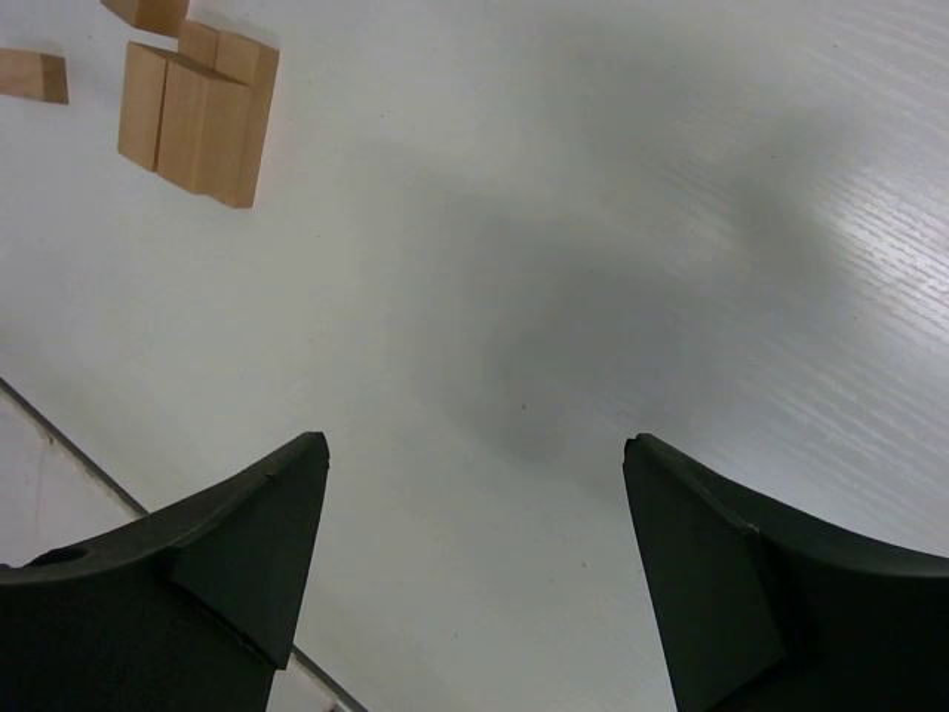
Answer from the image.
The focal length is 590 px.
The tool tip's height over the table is 10.2cm.
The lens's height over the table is 22.5cm.
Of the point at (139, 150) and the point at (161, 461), the point at (139, 150) is higher.
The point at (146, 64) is 3.7cm above the table.
